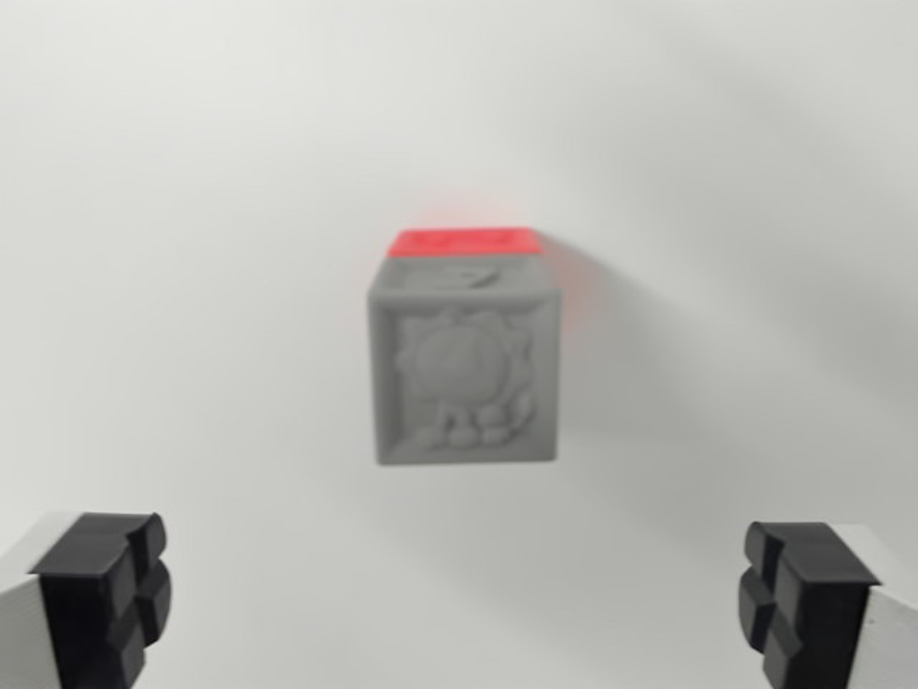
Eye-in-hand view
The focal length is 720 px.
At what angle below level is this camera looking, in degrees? 74°
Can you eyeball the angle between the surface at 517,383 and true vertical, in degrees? 87°
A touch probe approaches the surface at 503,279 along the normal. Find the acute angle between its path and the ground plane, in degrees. 4°
